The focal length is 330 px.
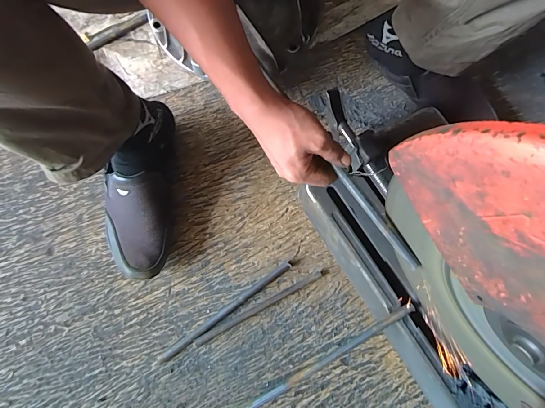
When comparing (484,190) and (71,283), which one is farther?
(71,283)

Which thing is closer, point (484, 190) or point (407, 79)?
point (484, 190)

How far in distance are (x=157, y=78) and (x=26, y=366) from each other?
0.51m

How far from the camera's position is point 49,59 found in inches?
10.62

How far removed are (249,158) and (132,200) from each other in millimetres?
204

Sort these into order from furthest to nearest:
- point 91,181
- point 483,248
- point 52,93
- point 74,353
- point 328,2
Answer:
point 328,2 → point 91,181 → point 74,353 → point 52,93 → point 483,248

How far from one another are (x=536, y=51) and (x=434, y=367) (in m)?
0.60

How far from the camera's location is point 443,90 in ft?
1.73

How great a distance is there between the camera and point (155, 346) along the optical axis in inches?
19.88

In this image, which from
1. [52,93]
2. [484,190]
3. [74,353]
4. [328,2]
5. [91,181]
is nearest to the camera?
[484,190]

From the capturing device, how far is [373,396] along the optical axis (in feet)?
1.65

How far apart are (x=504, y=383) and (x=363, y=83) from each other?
0.49 meters

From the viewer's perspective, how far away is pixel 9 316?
1.665 ft

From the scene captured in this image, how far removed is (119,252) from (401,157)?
1.385ft

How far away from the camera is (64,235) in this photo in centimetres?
53.5

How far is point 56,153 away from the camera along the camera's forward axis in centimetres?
34.9

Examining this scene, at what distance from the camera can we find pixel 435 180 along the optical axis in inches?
8.90

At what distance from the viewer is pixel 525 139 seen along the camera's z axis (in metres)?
0.16

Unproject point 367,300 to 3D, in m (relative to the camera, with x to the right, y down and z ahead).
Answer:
(0.148, 0.149, 0.506)

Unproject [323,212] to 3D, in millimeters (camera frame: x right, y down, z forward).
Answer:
(76, 12, 488)

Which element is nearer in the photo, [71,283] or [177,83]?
[71,283]

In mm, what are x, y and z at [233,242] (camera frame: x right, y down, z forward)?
(-64, 65, 542)

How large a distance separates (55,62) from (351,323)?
501 mm
